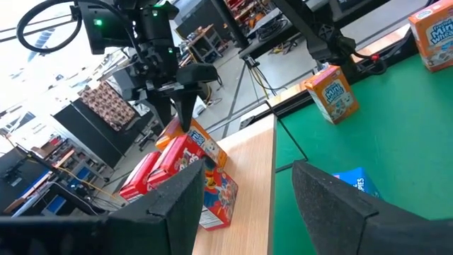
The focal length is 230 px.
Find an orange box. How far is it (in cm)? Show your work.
Pixel: (328, 87)
Endpoints: (317, 104), (348, 85)
Size in the image = √((348 − 317)² + (104 − 85)²) = 36 px
Real size ≈ 7.9 cm
Depth = focal length × real size / size in the image = 230 × 7.9 / 36 = 50.5 cm
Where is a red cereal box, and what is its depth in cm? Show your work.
Pixel: (136, 188)
Endpoints: (127, 200), (159, 152)
Size in the image = √((159 − 127)² + (200 − 152)²) = 58 px
Real size ≈ 8.1 cm
Depth = focal length × real size / size in the image = 230 × 8.1 / 58 = 32.1 cm
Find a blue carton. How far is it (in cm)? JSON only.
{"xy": [354, 177], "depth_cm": 27.2}
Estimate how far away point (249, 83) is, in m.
3.83
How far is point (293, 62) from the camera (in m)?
3.42
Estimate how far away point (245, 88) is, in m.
3.79
